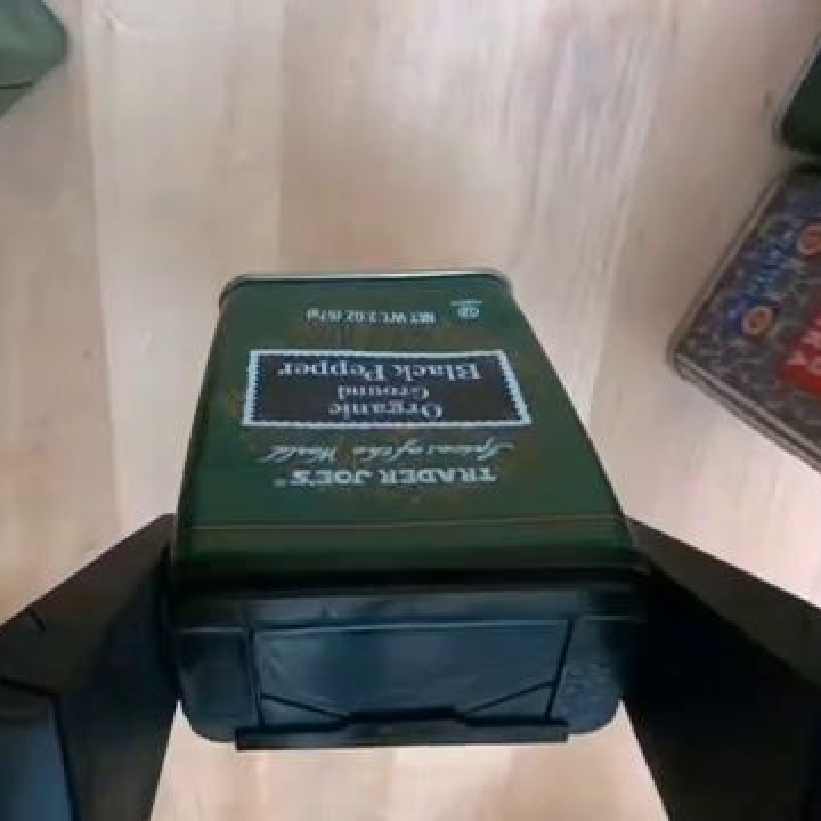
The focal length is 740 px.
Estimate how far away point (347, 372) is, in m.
0.114
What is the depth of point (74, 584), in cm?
7.9
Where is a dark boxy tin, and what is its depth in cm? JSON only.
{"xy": [407, 568], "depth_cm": 8.5}
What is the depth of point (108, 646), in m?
0.070
